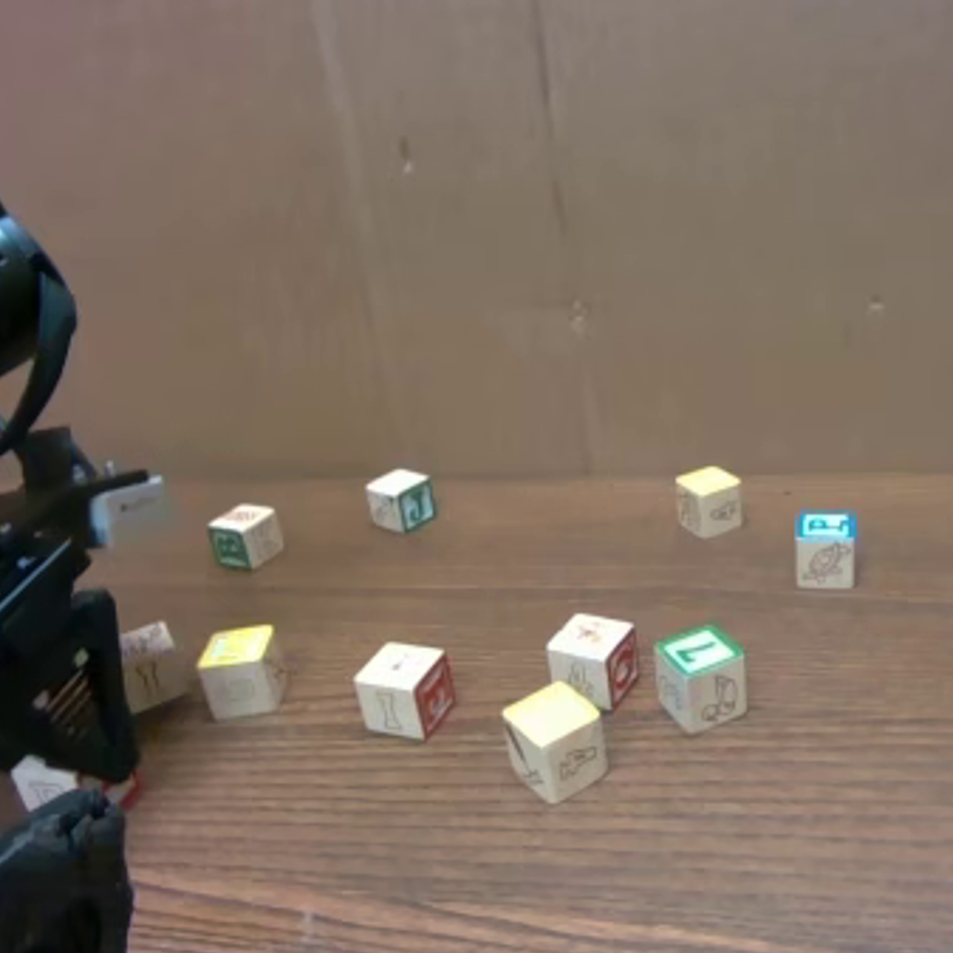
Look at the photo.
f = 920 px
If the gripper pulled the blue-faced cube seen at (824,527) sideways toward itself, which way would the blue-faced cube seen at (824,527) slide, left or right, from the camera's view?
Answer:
left
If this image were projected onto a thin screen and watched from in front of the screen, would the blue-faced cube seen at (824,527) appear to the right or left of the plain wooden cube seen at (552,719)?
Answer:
right
